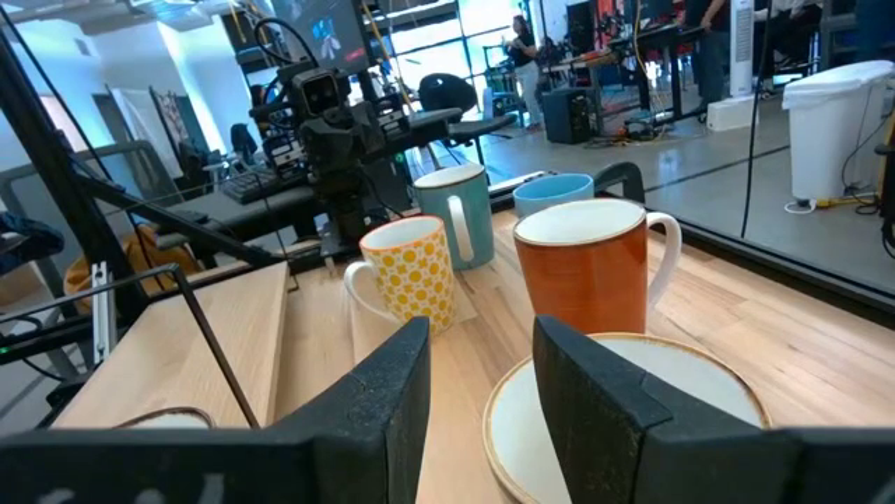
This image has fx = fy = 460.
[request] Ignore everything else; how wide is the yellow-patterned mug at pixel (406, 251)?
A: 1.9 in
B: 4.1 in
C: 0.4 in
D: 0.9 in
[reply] B
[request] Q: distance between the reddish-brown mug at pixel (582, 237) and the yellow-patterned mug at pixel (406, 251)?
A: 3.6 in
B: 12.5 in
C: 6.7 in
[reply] C
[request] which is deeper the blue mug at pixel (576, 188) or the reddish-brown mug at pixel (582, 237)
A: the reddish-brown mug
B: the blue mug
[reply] B
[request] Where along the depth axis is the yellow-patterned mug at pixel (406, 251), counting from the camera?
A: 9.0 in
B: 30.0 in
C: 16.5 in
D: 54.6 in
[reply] C
